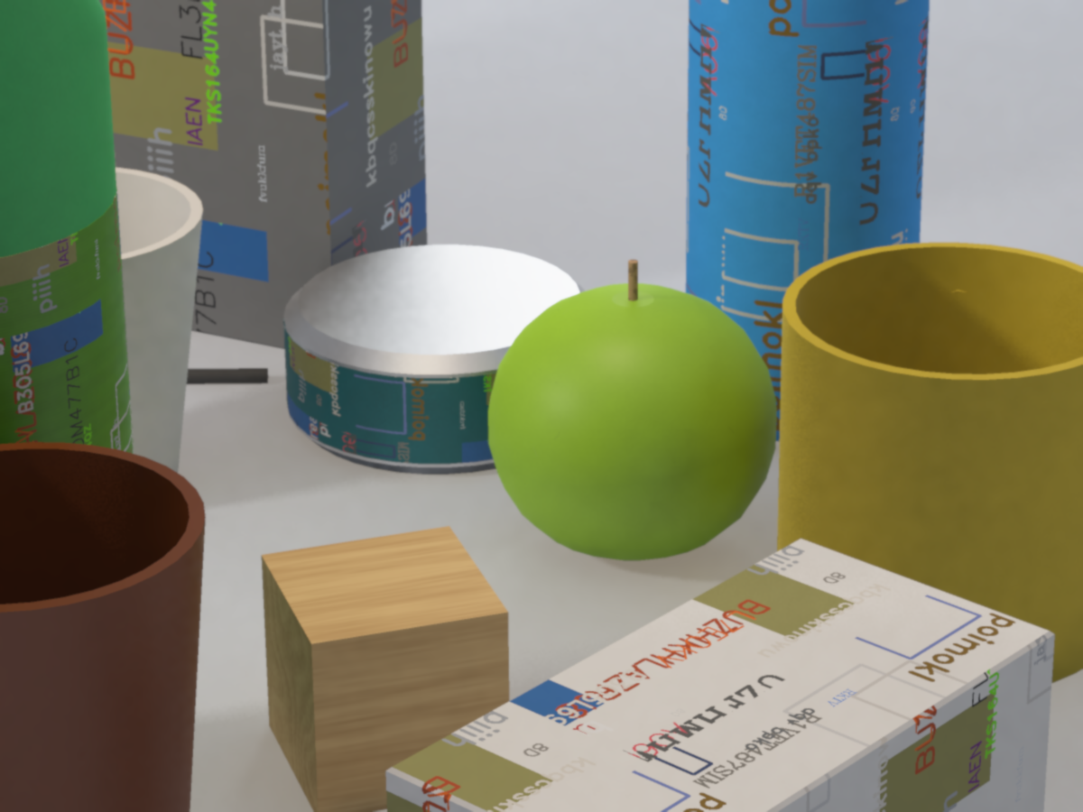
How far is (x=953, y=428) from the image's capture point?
2.579 ft

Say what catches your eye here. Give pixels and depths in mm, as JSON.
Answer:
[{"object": "cube", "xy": [376, 658], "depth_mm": 754}, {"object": "can", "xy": [410, 352], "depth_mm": 913}]

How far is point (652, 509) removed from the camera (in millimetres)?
846

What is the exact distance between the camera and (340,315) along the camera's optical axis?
3.070 feet

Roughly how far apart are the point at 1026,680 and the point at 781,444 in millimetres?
152

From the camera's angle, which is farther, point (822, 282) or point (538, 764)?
point (822, 282)

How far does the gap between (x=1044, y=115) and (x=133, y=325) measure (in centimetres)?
41.6

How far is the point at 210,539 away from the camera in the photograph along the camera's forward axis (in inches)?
35.13

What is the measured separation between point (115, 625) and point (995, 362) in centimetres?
30.7

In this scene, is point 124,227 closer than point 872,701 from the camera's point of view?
No

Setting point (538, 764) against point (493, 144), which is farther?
point (493, 144)

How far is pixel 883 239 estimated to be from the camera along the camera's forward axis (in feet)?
3.013

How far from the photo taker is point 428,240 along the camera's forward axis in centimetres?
107.8

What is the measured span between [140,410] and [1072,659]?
245mm

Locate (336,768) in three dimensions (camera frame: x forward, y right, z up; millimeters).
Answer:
(762, -45, -80)

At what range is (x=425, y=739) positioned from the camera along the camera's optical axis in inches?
30.18

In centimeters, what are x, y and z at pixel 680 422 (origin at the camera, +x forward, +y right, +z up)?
(84.1, 3.4, -0.4)

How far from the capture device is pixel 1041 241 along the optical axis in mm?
1074
